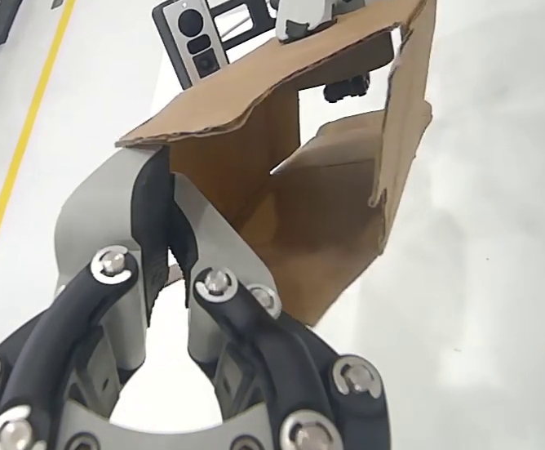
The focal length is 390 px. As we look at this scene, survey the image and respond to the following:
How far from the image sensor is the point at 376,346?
46.9 centimetres

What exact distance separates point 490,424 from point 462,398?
3.0cm

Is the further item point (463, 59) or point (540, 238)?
point (463, 59)

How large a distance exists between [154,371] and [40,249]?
1358mm

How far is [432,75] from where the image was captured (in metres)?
0.519

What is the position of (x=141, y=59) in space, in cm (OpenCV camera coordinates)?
(-58.6, -76.8, 167.0)

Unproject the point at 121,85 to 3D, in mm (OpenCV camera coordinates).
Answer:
(-685, -649, 1672)

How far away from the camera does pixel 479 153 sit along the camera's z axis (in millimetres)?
482

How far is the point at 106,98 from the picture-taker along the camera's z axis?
168.5 centimetres

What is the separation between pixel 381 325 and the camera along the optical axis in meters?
0.472

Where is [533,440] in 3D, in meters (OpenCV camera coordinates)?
(0.225, 0.187, 0.407)

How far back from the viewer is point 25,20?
87.60 inches

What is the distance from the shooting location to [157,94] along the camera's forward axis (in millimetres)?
678

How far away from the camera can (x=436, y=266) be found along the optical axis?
0.469 meters

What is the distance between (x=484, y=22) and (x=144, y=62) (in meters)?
1.492

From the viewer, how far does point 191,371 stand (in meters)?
0.529

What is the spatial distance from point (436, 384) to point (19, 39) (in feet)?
9.426

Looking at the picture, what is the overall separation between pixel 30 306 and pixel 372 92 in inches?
63.71

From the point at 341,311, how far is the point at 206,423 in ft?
0.711
